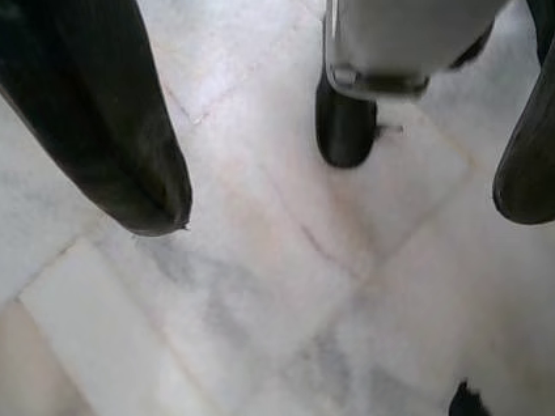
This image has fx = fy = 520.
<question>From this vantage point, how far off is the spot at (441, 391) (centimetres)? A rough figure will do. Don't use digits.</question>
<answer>Sixty-one centimetres</answer>
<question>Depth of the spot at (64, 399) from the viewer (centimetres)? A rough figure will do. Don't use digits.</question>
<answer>Sixty-two centimetres</answer>
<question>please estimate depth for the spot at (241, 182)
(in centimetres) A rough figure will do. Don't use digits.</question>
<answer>Sixty-one centimetres</answer>
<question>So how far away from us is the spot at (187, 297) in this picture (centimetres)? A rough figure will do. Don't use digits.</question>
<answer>Sixty-two centimetres</answer>
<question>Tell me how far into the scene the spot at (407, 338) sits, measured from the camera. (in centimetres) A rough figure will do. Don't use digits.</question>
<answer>Sixty-one centimetres</answer>
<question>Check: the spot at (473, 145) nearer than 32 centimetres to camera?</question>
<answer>No</answer>
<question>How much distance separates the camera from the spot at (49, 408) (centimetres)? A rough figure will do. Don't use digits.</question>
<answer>Sixty-two centimetres</answer>
